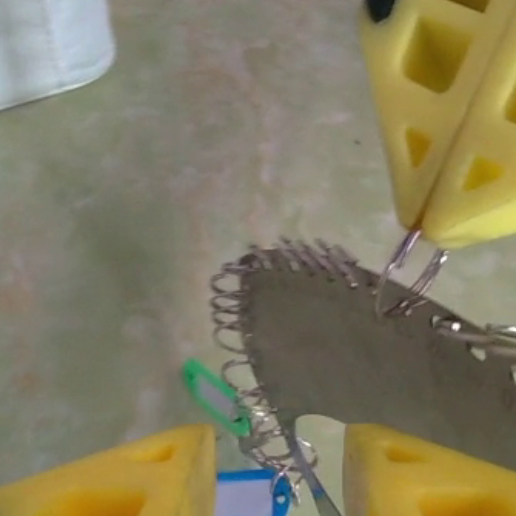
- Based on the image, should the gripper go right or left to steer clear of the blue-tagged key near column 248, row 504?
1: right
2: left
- 1: right
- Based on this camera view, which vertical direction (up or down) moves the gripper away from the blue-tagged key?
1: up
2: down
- 1: up
